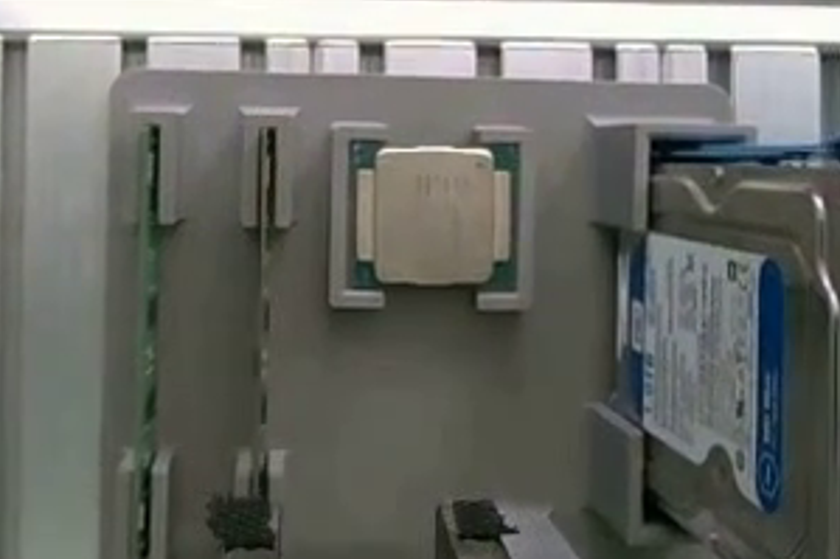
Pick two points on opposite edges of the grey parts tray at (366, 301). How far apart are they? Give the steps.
Actual size ≈ 16.5 cm
Edges: (107, 370), (607, 383)
Apparent size = √((607 − 107)² + (383 − 370)²) = 500 px
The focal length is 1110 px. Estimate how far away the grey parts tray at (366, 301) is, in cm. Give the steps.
Depth = focal length × actual size ÷ apparent size = 1110 × 16.5 ÷ 500 = 36.6 cm
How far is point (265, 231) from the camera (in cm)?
33.9
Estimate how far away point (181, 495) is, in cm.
35.7
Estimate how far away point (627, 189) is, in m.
0.336
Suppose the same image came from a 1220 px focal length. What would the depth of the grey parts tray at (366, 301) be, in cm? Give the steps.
Depth = focal length × actual size ÷ apparent size = 1220 × 16.5 ÷ 500 = 40.3 cm
